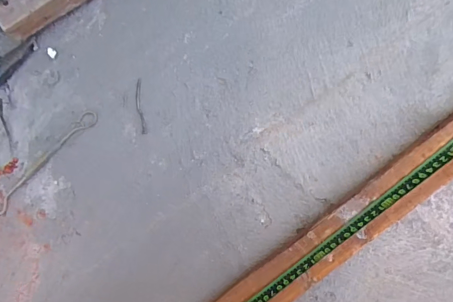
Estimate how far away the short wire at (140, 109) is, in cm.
50.3
